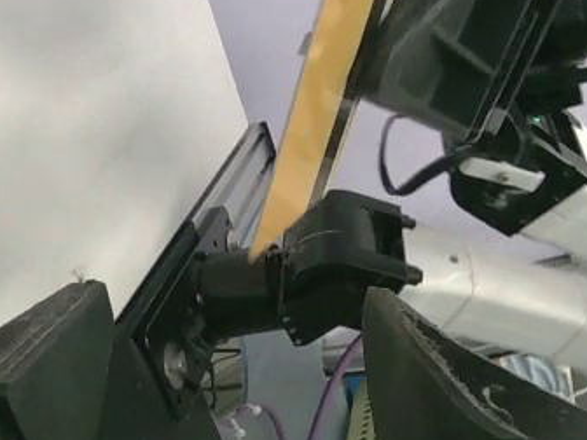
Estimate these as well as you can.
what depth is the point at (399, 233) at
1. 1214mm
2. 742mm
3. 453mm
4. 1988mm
3

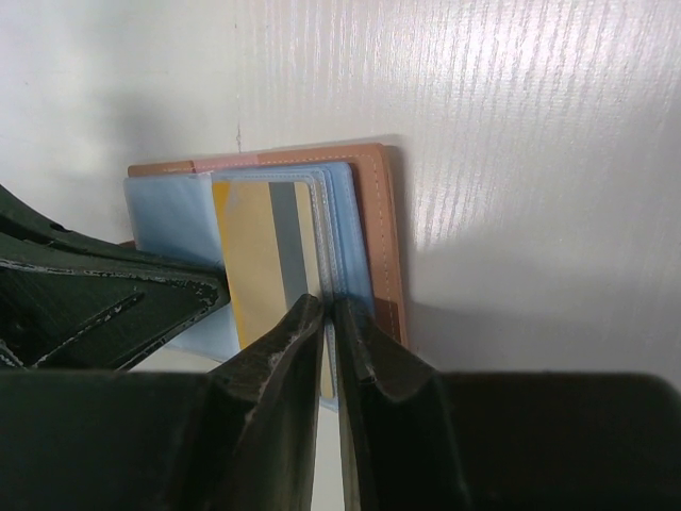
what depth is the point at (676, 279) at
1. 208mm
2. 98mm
2

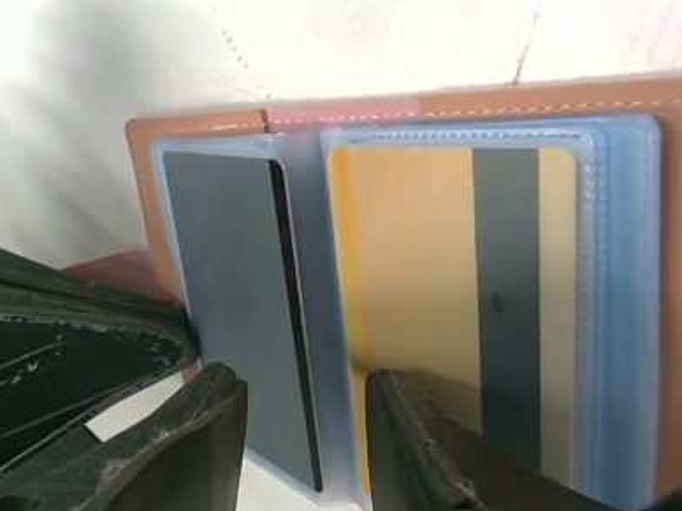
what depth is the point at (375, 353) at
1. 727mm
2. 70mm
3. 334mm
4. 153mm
4

